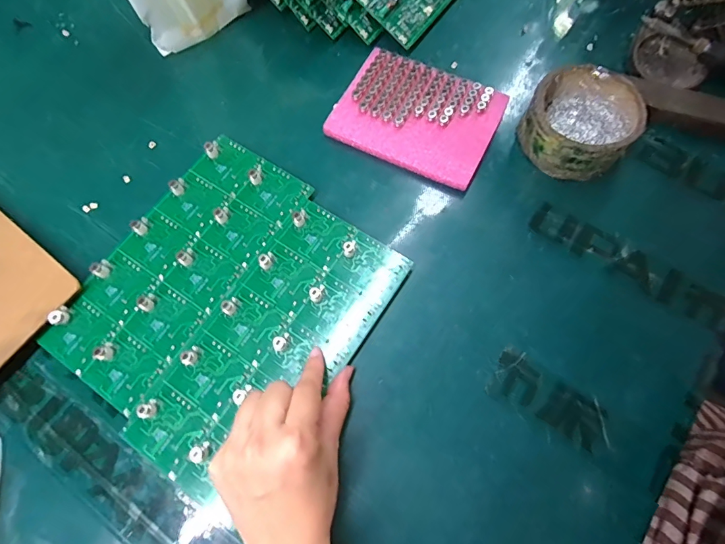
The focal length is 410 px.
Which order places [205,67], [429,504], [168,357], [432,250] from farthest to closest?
[205,67] → [432,250] → [168,357] → [429,504]

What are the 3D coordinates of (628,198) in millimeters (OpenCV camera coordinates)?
(236, -65, 367)

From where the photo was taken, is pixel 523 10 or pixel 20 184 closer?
pixel 20 184

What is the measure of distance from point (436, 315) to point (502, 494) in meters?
0.13

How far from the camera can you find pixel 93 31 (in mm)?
440

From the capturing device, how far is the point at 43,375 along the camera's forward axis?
322 millimetres

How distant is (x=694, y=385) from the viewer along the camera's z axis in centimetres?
30.4

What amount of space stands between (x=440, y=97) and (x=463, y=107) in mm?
23

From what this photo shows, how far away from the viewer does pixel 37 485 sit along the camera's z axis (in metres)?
0.30

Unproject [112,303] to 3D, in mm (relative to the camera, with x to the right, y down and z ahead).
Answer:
(-201, 26, 332)

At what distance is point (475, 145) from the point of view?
37.2 cm

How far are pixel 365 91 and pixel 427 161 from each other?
9.4 centimetres

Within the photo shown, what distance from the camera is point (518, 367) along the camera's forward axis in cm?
31.6

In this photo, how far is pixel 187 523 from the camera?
0.28 metres

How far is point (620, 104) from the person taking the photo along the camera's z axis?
0.36 m

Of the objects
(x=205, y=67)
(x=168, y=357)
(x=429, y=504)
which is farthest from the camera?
(x=205, y=67)

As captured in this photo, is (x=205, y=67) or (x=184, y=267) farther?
(x=205, y=67)

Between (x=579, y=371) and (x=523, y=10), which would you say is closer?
(x=579, y=371)

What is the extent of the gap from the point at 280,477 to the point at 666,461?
0.27 metres

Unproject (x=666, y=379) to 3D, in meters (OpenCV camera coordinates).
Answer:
(0.225, 0.080, 0.306)

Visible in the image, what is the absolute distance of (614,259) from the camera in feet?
1.12

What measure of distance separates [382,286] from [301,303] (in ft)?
0.21

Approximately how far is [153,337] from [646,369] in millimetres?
376
